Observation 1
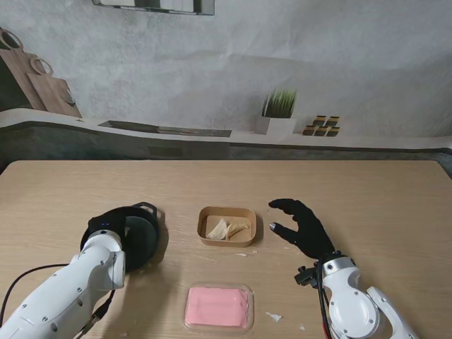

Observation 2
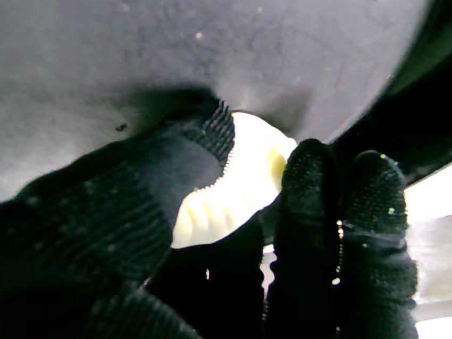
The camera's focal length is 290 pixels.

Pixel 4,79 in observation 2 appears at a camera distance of 7 cm.
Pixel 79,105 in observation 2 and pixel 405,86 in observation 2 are 11 cm apart.
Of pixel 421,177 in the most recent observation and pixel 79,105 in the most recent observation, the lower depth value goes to pixel 79,105 in the most recent observation.
